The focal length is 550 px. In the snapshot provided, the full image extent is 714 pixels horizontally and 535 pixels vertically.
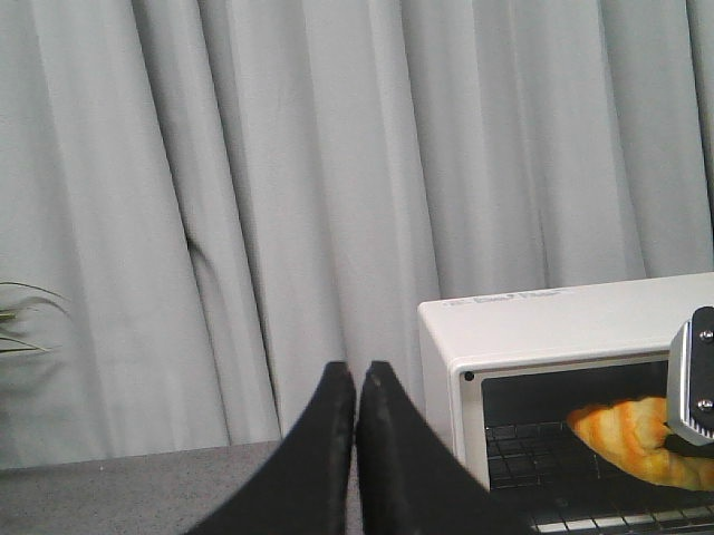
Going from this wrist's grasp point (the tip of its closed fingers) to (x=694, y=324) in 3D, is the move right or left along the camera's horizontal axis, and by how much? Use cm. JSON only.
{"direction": "right", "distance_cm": 19.6}

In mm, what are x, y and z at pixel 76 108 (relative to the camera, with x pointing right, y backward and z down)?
(-364, -718, -177)

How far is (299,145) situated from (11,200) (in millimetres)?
380

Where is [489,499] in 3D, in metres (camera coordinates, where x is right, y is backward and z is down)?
(0.016, -0.067, 0.031)

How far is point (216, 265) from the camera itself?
747 mm

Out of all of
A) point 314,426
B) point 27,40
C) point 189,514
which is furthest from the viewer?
point 27,40

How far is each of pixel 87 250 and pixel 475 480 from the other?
77.8 centimetres

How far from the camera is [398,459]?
75 mm

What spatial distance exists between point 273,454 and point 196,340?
720 millimetres

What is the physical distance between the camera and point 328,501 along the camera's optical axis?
0.215 feet

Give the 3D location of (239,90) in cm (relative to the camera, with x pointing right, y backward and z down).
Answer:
(-15.3, -71.5, -20.0)

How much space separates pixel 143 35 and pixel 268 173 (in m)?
0.240

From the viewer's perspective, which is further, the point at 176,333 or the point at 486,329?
the point at 176,333

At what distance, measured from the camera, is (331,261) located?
2.511ft

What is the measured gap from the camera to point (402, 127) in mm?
719

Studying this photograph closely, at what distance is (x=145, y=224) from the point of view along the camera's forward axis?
0.735 metres

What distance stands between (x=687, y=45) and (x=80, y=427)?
96.7 centimetres

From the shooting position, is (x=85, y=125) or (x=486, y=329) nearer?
(x=486, y=329)

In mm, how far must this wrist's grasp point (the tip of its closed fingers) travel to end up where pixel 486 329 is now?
423

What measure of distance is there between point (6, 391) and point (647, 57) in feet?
3.179

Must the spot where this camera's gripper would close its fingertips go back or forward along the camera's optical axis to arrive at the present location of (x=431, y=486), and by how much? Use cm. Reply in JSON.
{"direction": "back", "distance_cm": 4.7}

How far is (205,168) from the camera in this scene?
727 mm

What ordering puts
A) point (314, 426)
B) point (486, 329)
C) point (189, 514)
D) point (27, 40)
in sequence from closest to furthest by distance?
point (314, 426)
point (486, 329)
point (189, 514)
point (27, 40)

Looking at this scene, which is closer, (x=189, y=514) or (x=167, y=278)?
(x=189, y=514)

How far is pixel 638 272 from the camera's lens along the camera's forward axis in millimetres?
739

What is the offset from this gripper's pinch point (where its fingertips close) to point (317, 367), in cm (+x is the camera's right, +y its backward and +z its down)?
(-5.5, -64.6, 13.6)

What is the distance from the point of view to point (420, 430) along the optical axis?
8.4 cm
